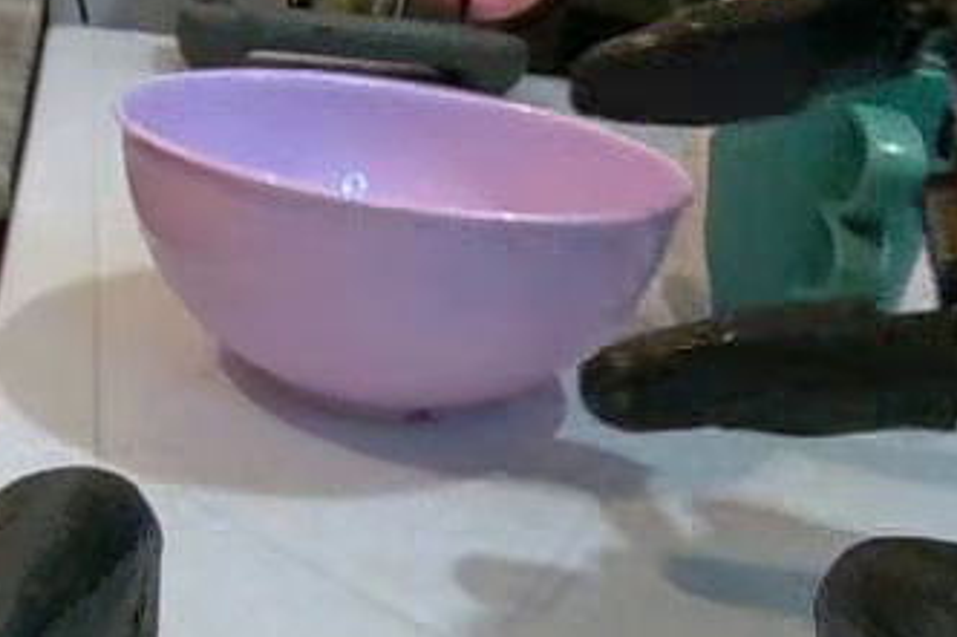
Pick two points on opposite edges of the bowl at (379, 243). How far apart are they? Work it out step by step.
Actual span ≈ 12.1 cm
Edge pixels: (130, 191), (638, 298)
Span in pixels = √((638 − 130)² + (298 − 191)²) = 519 px
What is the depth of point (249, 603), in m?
0.22
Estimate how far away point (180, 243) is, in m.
0.27
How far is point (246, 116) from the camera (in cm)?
33.2
